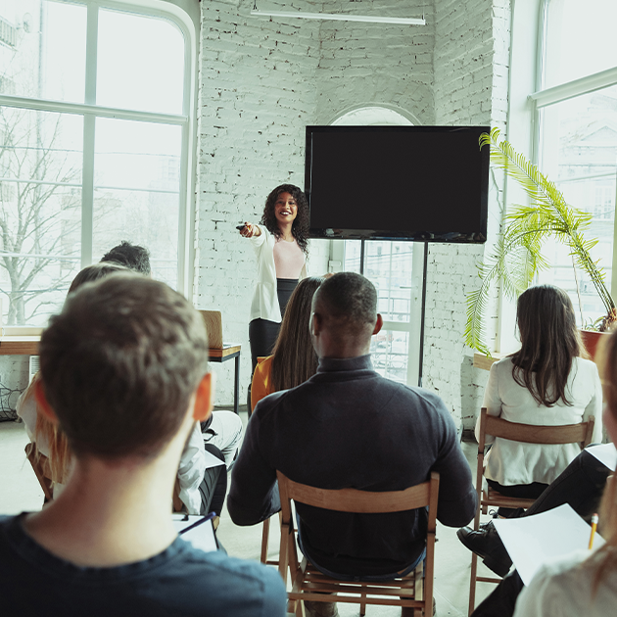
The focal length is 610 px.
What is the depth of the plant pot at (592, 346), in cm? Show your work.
Edges: (592, 330), (592, 360)
Real size: about 16.2 cm
Apparent size = 360 - 330 = 30 px
Depth = focal length * real size / apparent size = 610 * 16.2 / 30 = 329.4 cm
